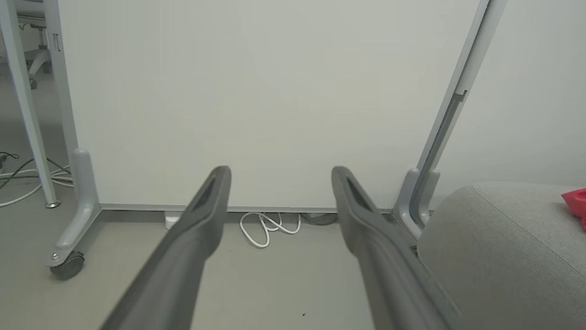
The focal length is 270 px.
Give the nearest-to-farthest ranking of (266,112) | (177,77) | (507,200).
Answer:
(507,200), (177,77), (266,112)

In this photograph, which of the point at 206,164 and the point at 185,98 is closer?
the point at 185,98

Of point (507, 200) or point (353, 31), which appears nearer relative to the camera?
point (507, 200)

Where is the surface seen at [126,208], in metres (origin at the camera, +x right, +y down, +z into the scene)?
(-0.467, 0.124, 0.747)

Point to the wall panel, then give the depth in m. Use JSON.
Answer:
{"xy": [268, 74], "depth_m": 0.637}

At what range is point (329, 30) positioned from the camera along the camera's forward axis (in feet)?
2.007

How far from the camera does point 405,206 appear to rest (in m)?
0.899

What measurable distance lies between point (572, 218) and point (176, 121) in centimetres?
83.2

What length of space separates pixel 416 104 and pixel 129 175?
80.5cm

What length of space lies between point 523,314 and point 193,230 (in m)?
0.559

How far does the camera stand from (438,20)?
0.640 meters

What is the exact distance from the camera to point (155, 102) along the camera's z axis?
0.623 m

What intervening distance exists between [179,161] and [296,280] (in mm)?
436

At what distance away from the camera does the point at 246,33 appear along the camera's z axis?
0.585 m

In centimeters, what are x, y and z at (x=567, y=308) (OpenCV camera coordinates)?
(38.5, 20.2, 36.0)

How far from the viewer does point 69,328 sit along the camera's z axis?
0.509m

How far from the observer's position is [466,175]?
90.6 centimetres

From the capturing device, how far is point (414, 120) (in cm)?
76.7
